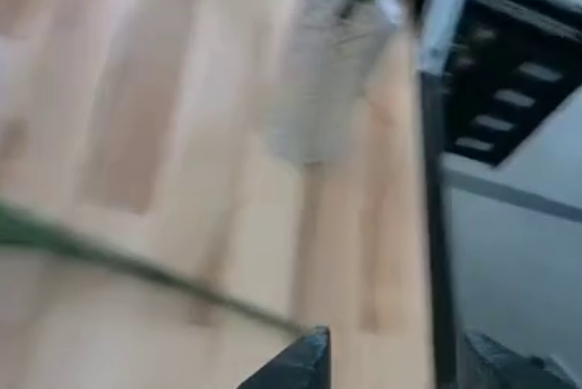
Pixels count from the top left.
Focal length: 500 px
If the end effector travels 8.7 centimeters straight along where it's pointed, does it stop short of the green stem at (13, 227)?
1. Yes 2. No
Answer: 1. Yes
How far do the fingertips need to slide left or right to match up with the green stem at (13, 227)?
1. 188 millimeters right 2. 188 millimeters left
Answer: 2. 188 millimeters left
